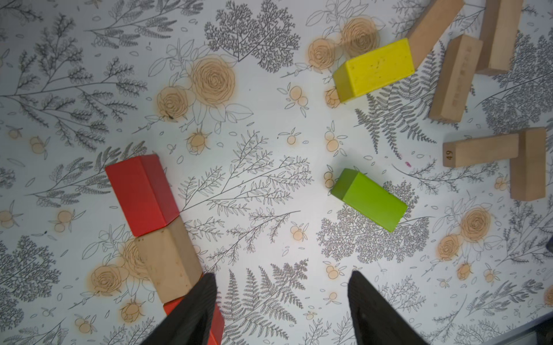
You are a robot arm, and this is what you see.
**Question:** Quick one: is the green block located at (x=369, y=199) under 1 centimetre wide? Reply YES or NO.
**Answer:** NO

**Question:** Tell me how far into the scene the green block located at (x=369, y=199) sits, measured from the camera. [cm] Say it as you would aloud.
**Answer:** eighteen centimetres

